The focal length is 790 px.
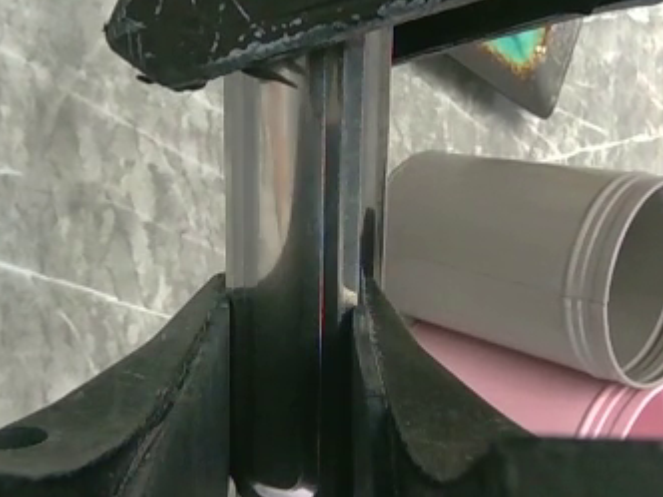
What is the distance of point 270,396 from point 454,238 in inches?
12.56

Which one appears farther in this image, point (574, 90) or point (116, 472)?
point (574, 90)

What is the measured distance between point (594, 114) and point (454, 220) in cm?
24.0

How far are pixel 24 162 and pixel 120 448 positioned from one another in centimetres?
28.5

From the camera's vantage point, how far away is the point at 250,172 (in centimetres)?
11.8

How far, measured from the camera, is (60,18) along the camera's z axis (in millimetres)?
328

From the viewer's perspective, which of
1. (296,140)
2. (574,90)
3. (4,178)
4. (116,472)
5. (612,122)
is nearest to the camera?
(116,472)

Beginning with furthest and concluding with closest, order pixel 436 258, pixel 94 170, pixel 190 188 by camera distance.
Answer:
pixel 436 258 → pixel 190 188 → pixel 94 170

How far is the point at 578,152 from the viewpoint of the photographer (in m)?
0.593

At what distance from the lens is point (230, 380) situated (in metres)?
0.093

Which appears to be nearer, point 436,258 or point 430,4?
point 430,4

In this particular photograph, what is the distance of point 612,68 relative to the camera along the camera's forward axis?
1.984 feet

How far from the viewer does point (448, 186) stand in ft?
1.433

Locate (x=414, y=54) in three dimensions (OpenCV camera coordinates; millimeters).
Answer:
(15, -35, 139)

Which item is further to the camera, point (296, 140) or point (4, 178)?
point (4, 178)

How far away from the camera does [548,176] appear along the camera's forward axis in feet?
1.328

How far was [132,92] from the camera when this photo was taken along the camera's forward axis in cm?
35.5

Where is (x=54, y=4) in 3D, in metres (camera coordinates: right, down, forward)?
(-0.118, -0.104, 0.325)

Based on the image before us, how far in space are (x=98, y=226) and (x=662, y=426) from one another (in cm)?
33.0

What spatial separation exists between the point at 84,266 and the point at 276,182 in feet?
0.854

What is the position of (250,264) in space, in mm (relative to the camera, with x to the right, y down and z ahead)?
(-13, 2, 122)

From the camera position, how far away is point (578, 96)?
0.582 meters
